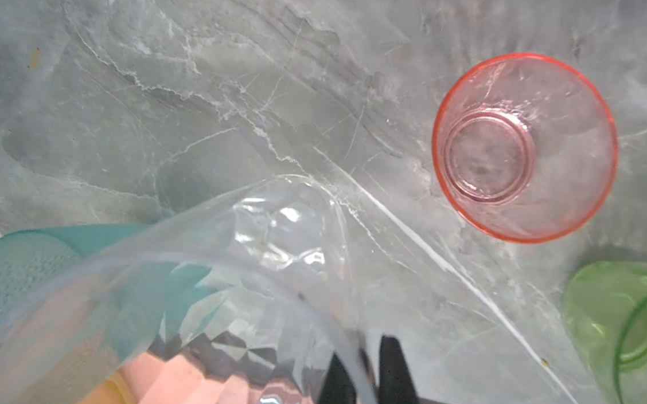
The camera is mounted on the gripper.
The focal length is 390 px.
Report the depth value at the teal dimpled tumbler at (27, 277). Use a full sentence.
The depth at the teal dimpled tumbler at (27, 277) is 0.20 m.
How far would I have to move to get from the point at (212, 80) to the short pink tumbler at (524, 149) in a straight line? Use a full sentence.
The distance separating the point at (212, 80) and the short pink tumbler at (524, 149) is roughly 0.23 m.
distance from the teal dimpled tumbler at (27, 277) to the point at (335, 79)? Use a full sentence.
The distance from the teal dimpled tumbler at (27, 277) to the point at (335, 79) is 0.20 m.
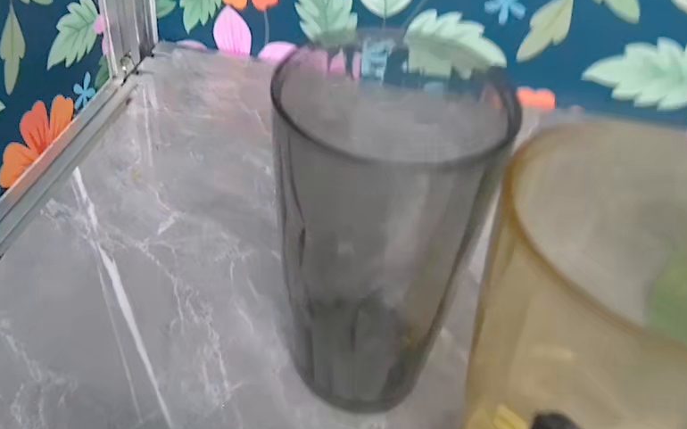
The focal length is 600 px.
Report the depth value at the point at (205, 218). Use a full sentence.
The depth at the point at (205, 218) is 0.36 m.
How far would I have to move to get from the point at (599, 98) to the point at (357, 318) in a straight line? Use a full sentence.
The distance separating the point at (599, 98) and the point at (357, 318) is roughly 0.34 m.
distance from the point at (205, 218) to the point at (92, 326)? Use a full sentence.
The distance from the point at (205, 218) to the point at (92, 326) is 0.09 m.
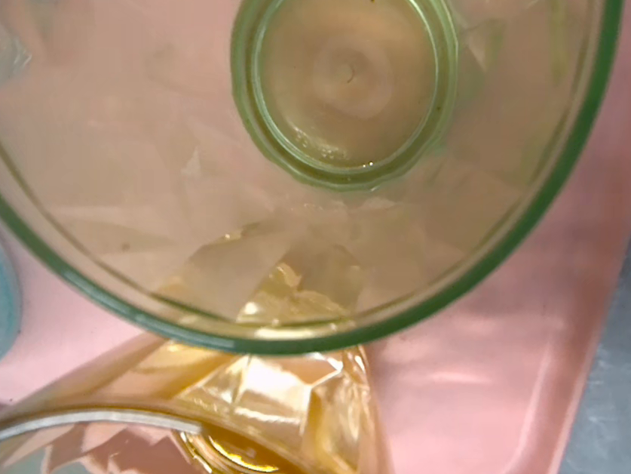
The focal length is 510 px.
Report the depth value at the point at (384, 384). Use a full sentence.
The depth at the point at (384, 384) is 0.16 m.
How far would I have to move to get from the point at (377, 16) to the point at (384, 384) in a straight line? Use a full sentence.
The distance separating the point at (377, 16) and the point at (384, 384) is roughly 0.10 m.
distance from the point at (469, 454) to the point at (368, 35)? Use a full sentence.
The distance from the point at (469, 454) to the point at (368, 35) is 0.13 m.
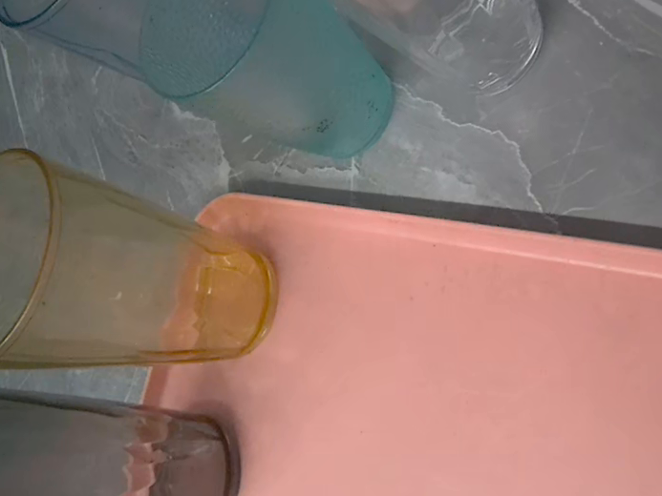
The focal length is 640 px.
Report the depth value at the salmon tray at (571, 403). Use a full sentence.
The depth at the salmon tray at (571, 403) is 0.27 m.
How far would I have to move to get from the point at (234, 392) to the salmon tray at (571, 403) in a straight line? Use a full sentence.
The distance separating the point at (234, 392) and the salmon tray at (571, 403) is roughly 0.19 m.
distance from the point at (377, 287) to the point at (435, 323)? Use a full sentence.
The distance from the point at (377, 287) to the point at (435, 323) is 0.04 m.
